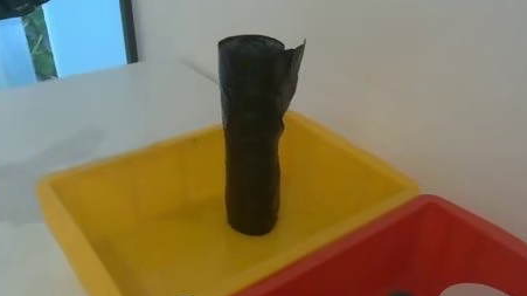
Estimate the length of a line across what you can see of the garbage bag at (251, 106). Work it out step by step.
Real span ~ 16.2 cm
Opposite edges: (233, 227), (263, 36)
Span in the image = sqrt((263 - 233)**2 + (227 - 36)**2) = 193 px
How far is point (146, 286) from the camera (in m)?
0.36
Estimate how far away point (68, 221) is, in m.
0.31
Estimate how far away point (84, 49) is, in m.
1.12
